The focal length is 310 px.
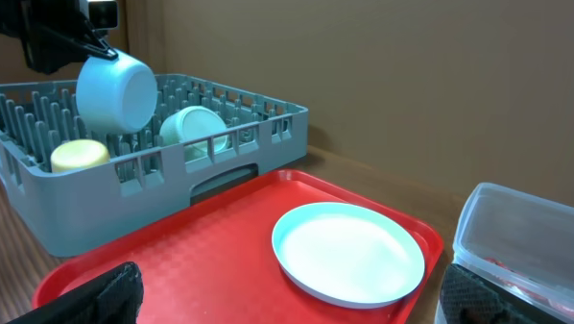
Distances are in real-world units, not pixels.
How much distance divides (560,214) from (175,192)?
0.471 metres

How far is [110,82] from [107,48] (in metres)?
0.045

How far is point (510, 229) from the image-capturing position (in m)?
0.371

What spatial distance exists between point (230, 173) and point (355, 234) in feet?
0.738

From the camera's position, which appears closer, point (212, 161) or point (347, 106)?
point (212, 161)

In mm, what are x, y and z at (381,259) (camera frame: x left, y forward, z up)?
(-118, 386, -121)

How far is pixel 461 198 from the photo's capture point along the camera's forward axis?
0.561m

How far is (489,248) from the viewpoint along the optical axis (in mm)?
391

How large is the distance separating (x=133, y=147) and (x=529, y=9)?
27.40 inches

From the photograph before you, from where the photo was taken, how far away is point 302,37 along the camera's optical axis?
68.4 centimetres

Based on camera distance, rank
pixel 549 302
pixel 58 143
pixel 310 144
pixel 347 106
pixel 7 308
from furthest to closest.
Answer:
pixel 310 144
pixel 347 106
pixel 58 143
pixel 7 308
pixel 549 302

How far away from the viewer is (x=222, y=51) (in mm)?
848

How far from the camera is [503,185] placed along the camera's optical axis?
52.4 cm

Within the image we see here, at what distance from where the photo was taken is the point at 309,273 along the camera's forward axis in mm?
354

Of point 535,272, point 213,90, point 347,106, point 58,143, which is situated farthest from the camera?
point 213,90

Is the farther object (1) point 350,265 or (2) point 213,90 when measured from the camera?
(2) point 213,90

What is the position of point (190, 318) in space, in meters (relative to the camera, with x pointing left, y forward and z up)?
(0.090, 0.291, -0.147)

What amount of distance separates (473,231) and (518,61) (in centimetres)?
28.1

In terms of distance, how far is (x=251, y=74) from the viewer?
80.7 centimetres

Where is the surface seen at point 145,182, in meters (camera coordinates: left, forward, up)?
(0.182, 0.402, -0.026)

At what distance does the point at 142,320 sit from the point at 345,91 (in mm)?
540

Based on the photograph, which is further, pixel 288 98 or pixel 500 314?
pixel 288 98

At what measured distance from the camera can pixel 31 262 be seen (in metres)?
0.339
